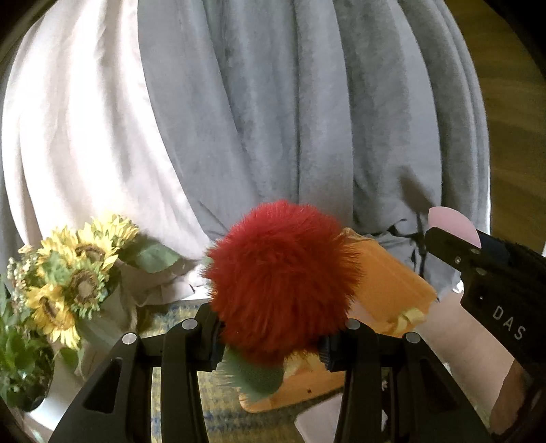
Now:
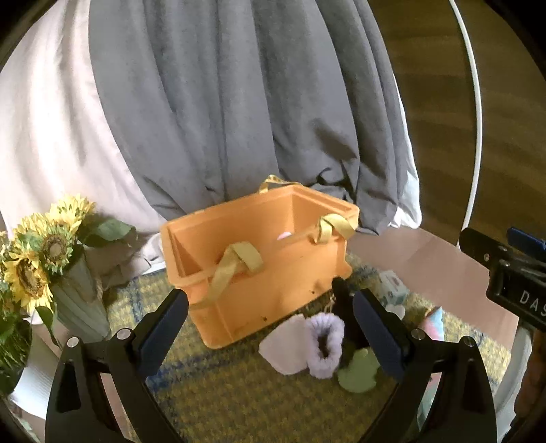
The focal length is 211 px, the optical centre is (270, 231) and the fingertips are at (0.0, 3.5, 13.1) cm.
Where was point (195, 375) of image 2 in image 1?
[223, 430]
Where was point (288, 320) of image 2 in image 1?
[334, 398]
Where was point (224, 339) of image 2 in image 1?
[262, 405]
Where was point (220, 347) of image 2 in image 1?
[255, 412]
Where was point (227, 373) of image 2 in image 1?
[256, 436]
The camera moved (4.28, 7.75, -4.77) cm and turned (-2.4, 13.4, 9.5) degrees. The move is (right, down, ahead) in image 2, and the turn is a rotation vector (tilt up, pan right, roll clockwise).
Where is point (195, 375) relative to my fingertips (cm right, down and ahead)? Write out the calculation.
Match in image 1: (223, 430)
Lens distortion: too large to triangulate
Estimated depth ≈ 23.0 cm
Right of the camera ≈ -10.4 cm
Down from the camera ≈ 20.1 cm
From the fingertips = (right, down, depth) - fingertips = (-10.4, 20.1, 23.0) - (0.0, 3.5, 13.1) = (-10.4, 16.6, 9.9) cm
Would the fingertips close on that exact spot? no
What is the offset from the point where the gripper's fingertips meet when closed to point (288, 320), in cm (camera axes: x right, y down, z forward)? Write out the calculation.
Match in image 1: (334, 398)
Lens distortion: too large to triangulate
Estimated depth ≈ 28.5 cm
Right of the camera ≈ 2.6 cm
Down from the camera ≈ 13.0 cm
From the fingertips = (right, down, depth) - fingertips = (2.6, 13.0, 28.5) - (0.0, 3.5, 13.1) = (2.6, 9.5, 15.4) cm
Would the fingertips close on that exact spot? no
